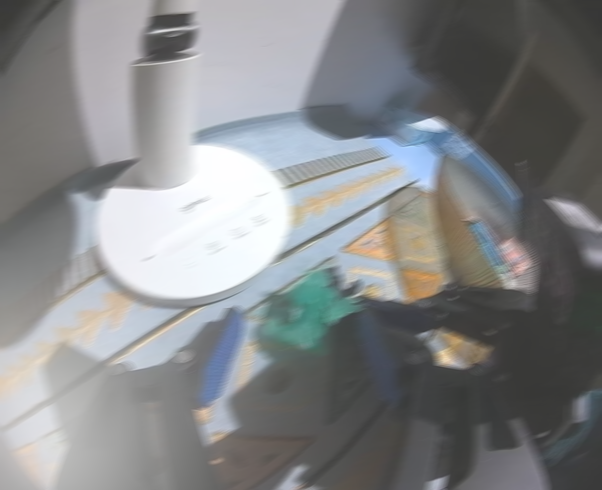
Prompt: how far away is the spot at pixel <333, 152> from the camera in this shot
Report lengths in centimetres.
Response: 28.7 cm

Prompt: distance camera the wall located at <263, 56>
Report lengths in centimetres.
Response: 18.3 cm

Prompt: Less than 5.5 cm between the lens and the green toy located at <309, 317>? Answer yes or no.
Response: no

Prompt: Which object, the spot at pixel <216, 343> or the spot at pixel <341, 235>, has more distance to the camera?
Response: the spot at pixel <341, 235>

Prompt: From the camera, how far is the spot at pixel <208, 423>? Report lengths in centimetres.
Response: 9.5 cm

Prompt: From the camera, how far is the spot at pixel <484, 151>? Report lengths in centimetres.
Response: 127.0 cm

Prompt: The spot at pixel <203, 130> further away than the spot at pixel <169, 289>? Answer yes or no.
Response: yes

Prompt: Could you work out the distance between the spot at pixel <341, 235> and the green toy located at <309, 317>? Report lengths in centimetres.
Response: 10.2 cm

